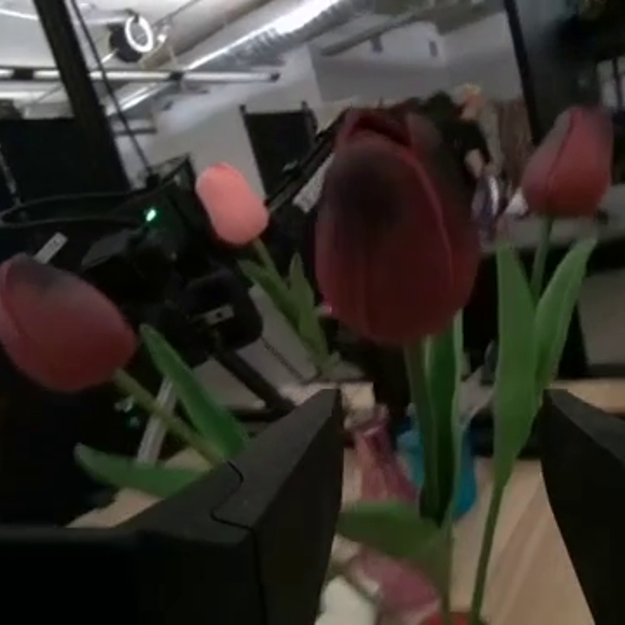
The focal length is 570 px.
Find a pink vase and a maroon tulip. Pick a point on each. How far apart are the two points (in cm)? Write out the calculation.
Pink vase: pixel (408, 592), depth ≈ 41.2 cm
Maroon tulip: pixel (65, 335), depth ≈ 16.5 cm
Offset across the image ≈ 22.5 cm
Depth offset = 41.2 - 16.5 = 24.7 cm
Distance = √(offset across the image² + depth offset²) = √(22.5² + 24.7²) = 33.4 cm
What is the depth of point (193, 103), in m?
4.816
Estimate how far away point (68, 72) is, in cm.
73.0
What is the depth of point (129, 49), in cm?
459.4
